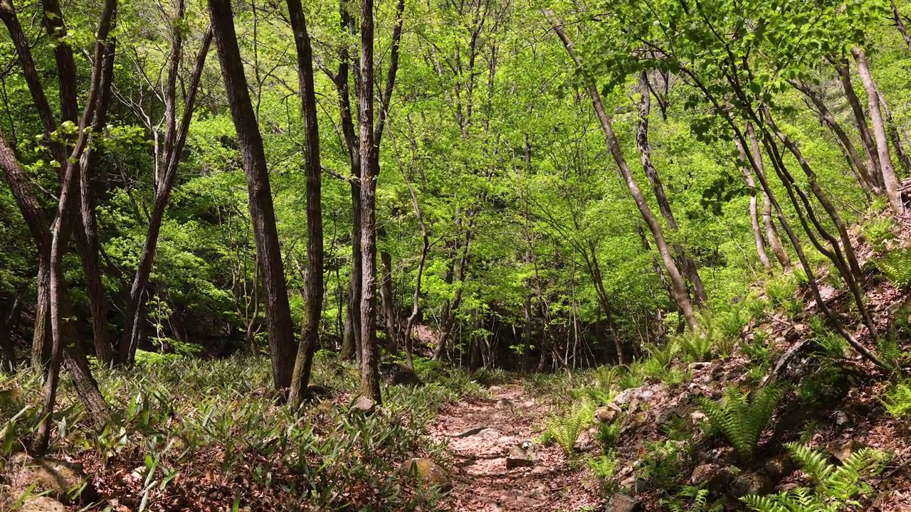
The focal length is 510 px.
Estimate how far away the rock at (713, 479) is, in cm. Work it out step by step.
Edges: (691, 473), (732, 480)
Real size ≈ 36.0 cm
Size in the image = √((732 - 691)² + (480 - 473)²) = 42 px
Distance from the camera = focal length · real size / size in the image = 510 · 36.0 / 42 = 437.1 cm
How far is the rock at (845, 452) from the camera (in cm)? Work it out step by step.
Edges: (826, 449), (864, 444)
Real size ≈ 28.9 cm
Size in the image = √((864 - 826)² + (449 - 444)²) = 38 px
Distance from the camera = focal length · real size / size in the image = 510 · 28.9 / 38 = 387.9 cm
